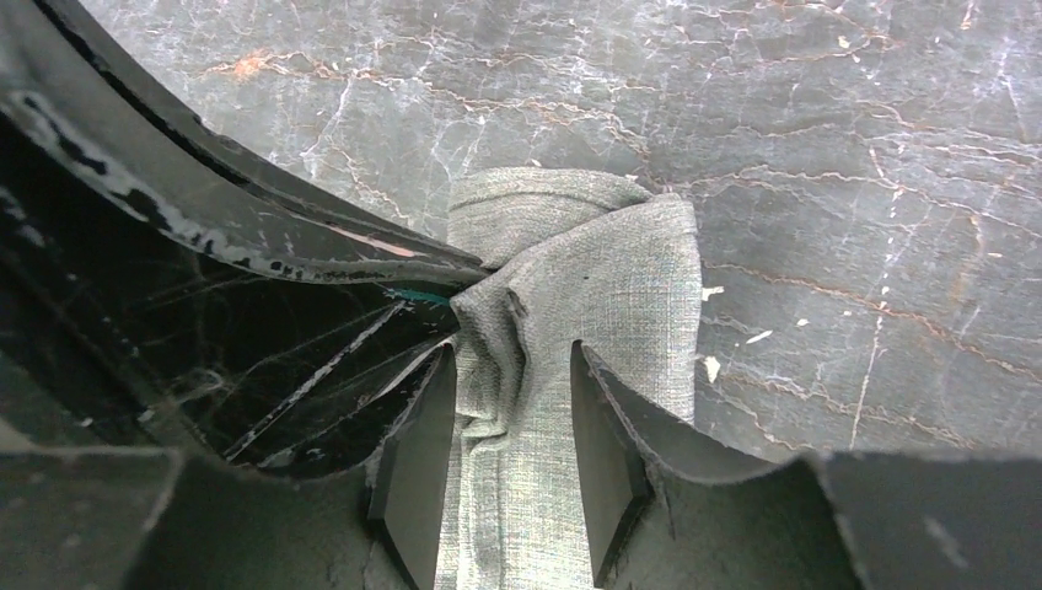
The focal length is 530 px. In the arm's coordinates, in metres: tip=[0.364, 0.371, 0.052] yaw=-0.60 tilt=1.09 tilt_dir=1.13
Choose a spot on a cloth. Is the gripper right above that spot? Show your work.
Cloth: pixel (584, 240)
Where the gripper would land: (512, 356)
Offset right in the picture ~ 0.018 m
Offset up in the picture ~ 0.036 m
Picture right, in the arm's axes = (cos(yaw), sin(yaw)) = (cos(-0.60), sin(-0.60)) = (0.825, -0.565)
Picture up, in the arm's axes = (-sin(yaw), cos(yaw)) = (0.565, 0.825)
Move = offset right * picture right + offset up * picture up = 0.018 * (0.825, -0.565) + 0.036 * (0.565, 0.825) = (0.035, 0.020) m
Goal = tip + move = (0.364, 0.371) + (0.035, 0.020) = (0.399, 0.391) m
Length of the move = sqrt(0.035**2 + 0.020**2) = 0.040 m
Lined up (within 0.02 m)? 0.040 >= 0.02, so no
